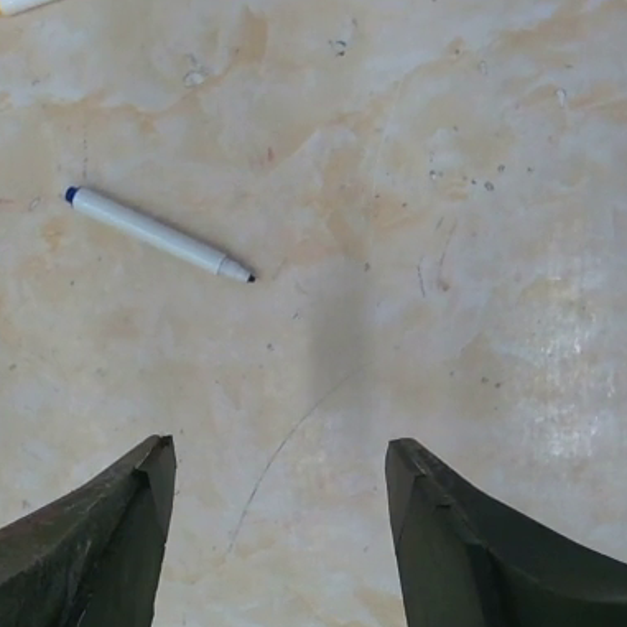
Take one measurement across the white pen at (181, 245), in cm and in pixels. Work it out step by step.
Actual size ≈ 8.5 cm
Edges: (66, 192), (254, 279)
Size in pixels = √((254 - 66)² + (279 - 192)²) = 207 px
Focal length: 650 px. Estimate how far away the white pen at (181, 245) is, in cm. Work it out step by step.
Distance from the camera = focal length · actual size / size in pixels = 650 · 8.5 / 207 = 26.7 cm
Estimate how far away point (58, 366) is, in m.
0.283
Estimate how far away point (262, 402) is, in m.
0.270
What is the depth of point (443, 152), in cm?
24.2
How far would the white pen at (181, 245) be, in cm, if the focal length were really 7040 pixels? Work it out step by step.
Distance from the camera = focal length · actual size / size in pixels = 7040 · 8.5 / 207 = 289.1 cm
